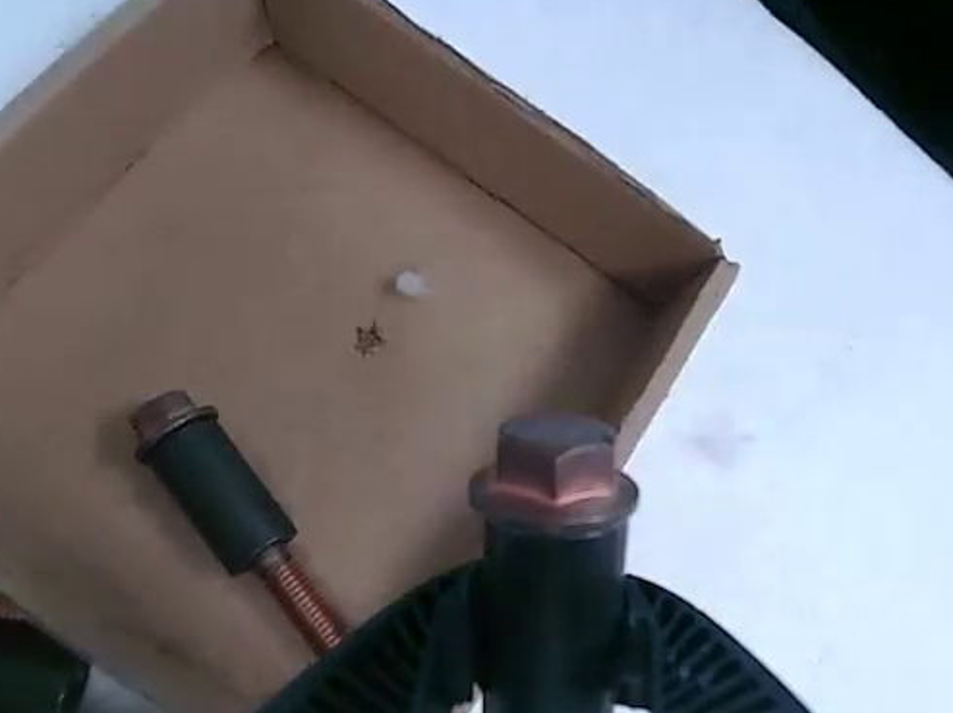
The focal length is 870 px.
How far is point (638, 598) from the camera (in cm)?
12.2
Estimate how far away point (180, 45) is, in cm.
22.8
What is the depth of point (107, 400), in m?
0.22
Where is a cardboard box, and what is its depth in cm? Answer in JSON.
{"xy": [203, 199], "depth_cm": 24.4}
